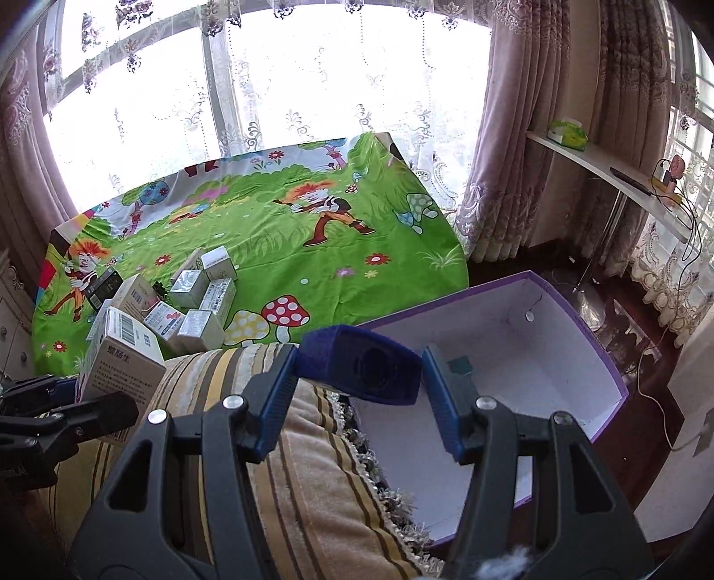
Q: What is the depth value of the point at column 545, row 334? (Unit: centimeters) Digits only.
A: 34
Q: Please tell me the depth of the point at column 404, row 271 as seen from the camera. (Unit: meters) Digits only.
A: 0.37
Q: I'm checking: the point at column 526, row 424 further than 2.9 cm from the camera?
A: yes
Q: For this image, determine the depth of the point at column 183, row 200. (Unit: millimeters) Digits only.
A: 619
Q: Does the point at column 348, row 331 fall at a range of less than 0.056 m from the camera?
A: no
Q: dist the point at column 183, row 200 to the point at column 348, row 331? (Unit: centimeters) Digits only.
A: 75
